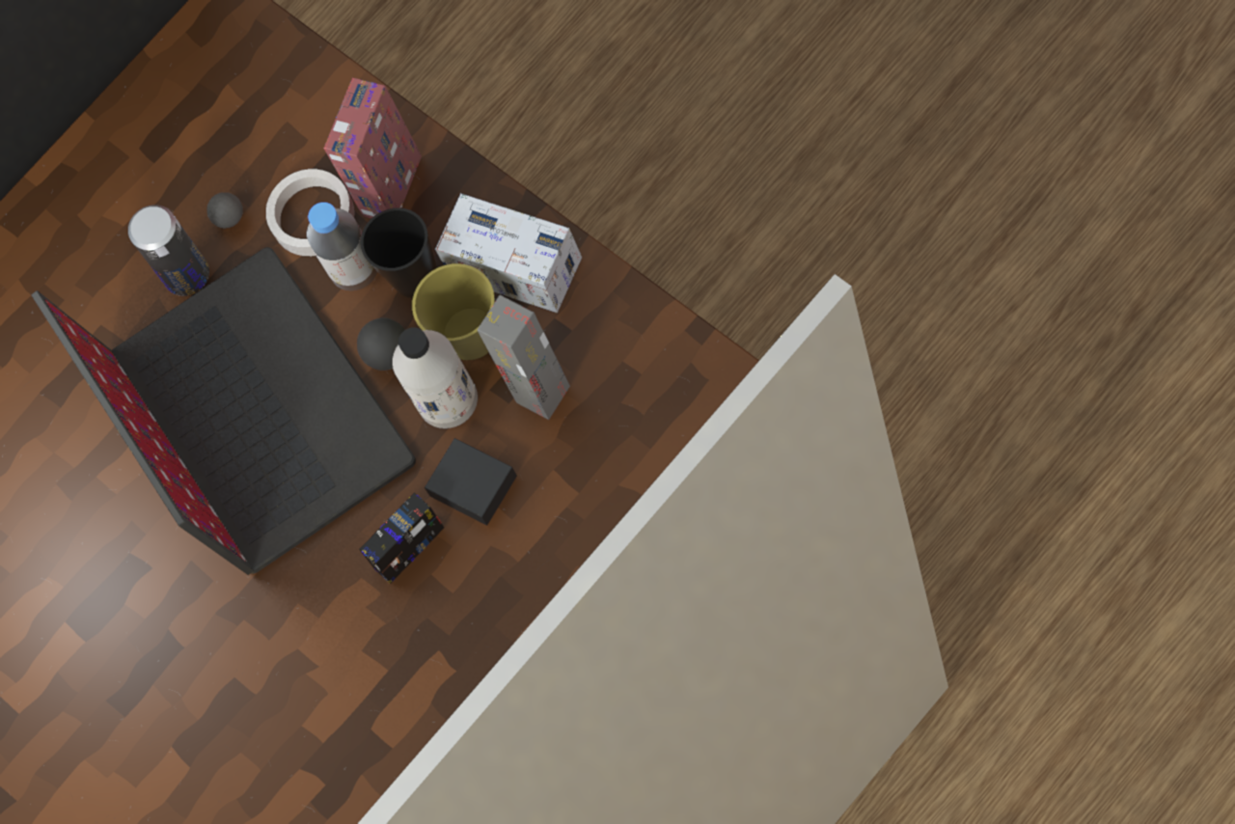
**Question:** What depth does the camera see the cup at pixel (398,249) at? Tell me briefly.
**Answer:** Depth: 336 cm.

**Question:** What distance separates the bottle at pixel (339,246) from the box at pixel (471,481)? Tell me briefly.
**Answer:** I'd say 29 cm.

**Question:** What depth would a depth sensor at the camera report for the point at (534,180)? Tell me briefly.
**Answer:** It's 443 cm away.

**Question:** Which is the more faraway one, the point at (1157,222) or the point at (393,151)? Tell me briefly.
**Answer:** The point at (1157,222) is more distant.

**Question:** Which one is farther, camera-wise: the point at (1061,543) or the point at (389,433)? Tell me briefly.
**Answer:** It's the point at (1061,543).

